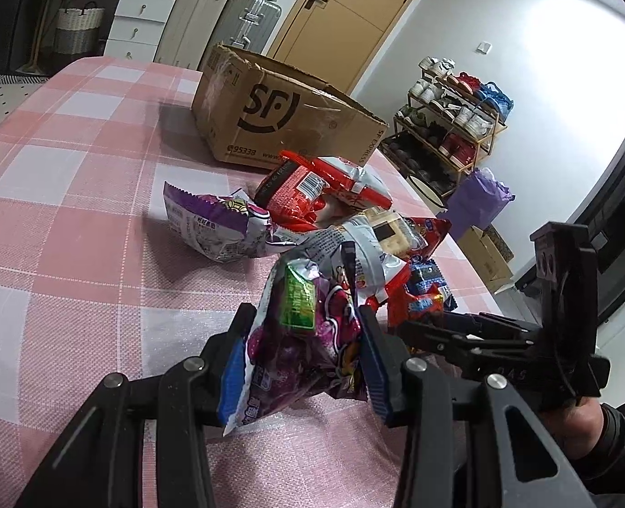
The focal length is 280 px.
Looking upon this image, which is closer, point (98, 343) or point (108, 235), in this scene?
point (98, 343)

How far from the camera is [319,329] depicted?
4.06 inches

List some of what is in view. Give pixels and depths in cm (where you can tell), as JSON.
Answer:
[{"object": "shoe rack", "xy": [458, 113], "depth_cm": 189.4}, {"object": "purple snack bag", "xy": [295, 354], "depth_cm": 10.4}, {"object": "pink checked table", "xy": [64, 190]}, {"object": "open cardboard box", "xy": [286, 122], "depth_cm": 31.0}]

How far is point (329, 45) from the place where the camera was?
8.499 ft

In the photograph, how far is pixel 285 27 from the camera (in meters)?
2.23

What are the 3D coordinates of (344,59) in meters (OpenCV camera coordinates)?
(0.410, -2.384, 2.819)

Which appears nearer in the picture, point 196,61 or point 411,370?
point 411,370

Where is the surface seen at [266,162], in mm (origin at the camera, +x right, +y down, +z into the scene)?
(-58, -114, 332)

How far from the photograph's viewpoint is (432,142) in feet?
7.11

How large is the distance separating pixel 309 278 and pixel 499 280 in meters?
1.97

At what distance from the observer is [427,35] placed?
2.38m

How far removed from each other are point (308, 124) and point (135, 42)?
195.0 cm

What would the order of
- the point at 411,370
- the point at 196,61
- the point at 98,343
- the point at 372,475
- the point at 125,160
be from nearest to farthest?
the point at 411,370, the point at 98,343, the point at 372,475, the point at 125,160, the point at 196,61

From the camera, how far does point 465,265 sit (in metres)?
0.50

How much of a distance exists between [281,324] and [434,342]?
131 millimetres

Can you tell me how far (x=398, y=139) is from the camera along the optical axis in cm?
252.1

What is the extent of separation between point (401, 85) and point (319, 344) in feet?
11.43

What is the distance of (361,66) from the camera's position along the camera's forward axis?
117.84 inches
